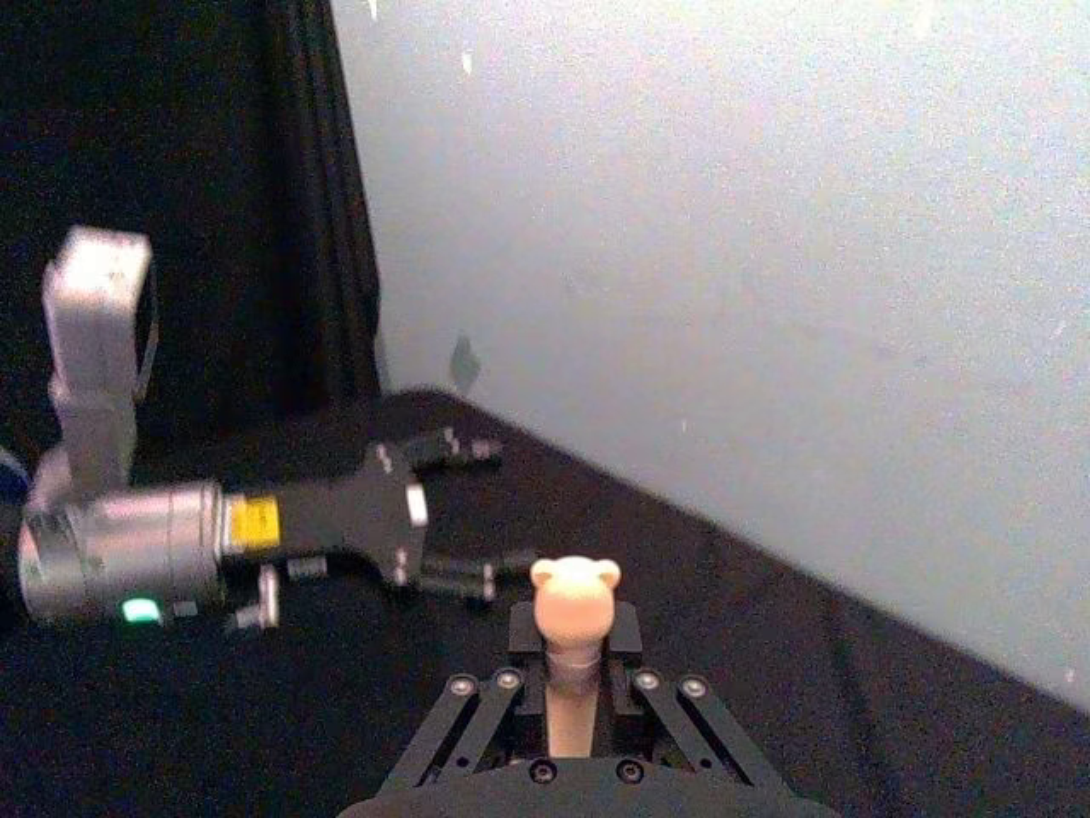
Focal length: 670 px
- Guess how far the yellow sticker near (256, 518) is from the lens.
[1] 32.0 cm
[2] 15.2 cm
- 1
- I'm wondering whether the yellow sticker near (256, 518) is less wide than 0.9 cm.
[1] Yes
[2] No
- 2
